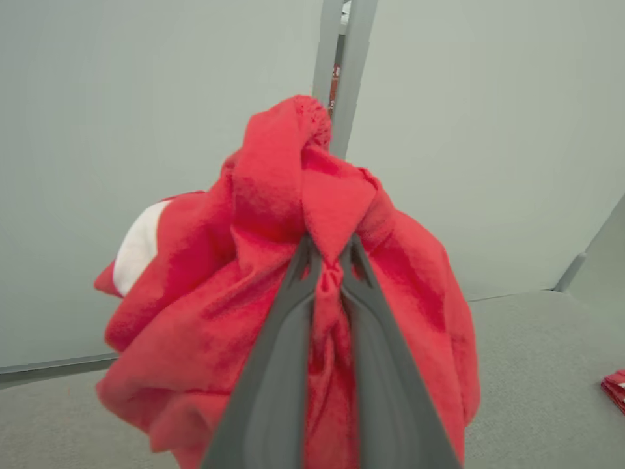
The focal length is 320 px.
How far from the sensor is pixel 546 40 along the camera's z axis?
561 mm

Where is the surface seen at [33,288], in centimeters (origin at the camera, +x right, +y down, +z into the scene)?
(-50.6, 9.8, 57.4)

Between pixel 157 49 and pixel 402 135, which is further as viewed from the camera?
pixel 402 135

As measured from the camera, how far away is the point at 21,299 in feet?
1.91

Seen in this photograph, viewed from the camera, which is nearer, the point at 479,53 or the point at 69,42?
the point at 69,42

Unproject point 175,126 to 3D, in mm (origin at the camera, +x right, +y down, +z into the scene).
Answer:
(-209, -166, 485)

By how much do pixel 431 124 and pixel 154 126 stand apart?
19.26 inches

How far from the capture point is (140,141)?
483 mm

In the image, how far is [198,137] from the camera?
504mm

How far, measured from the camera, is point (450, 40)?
0.52m

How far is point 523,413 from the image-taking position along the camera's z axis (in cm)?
39.6

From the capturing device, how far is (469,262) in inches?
35.21

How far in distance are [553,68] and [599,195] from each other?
51.5 cm

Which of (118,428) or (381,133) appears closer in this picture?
(118,428)

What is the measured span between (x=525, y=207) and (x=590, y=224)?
1.116 ft

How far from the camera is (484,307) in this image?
22.44 inches

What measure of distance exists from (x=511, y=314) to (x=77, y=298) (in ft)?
2.67

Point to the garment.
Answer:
[195,313]
